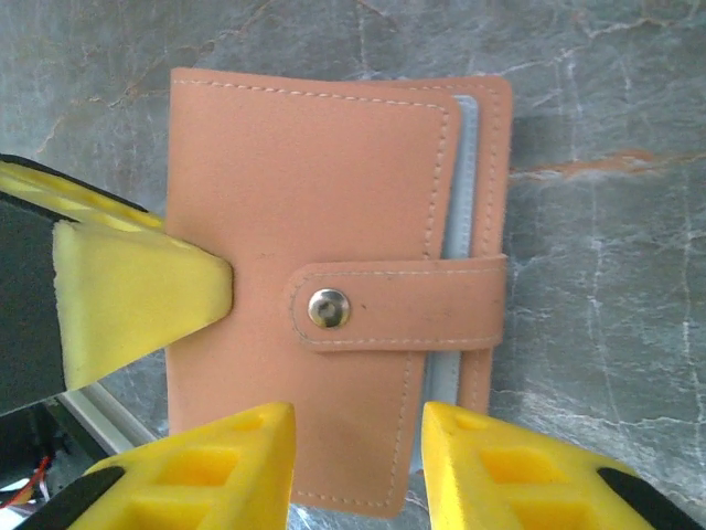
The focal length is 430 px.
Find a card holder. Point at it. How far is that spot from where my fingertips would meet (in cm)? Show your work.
Where the fingertips would meet: pixel (359, 423), depth ≈ 9.3 cm
Card holder: pixel (312, 182), depth ≈ 10.2 cm
Ahead = object depth - fingertip depth = 10.2 - 9.3 = 0.9 cm
Right of the fingertips ≈ -1.1 cm
Down from the fingertips ≈ -5.4 cm
Straight-line distance = √(ahead² + right² + down²) = √(0.9² + (-1.1)² + (-5.4)²) = 5.6 cm
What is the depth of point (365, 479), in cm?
10.8
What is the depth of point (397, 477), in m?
0.107
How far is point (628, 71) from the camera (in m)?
0.102
